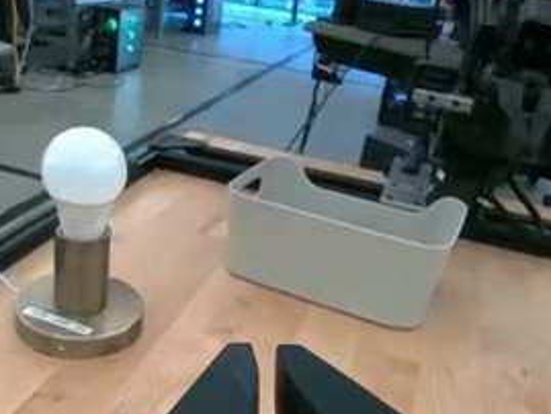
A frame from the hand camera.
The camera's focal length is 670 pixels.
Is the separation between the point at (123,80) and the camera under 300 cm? nope
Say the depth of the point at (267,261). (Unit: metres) 0.587 m
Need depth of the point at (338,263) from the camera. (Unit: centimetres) 56.1 cm
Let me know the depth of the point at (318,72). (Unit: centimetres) 133.2 cm
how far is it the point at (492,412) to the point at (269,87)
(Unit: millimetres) 4566 mm
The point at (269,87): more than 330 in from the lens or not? nope
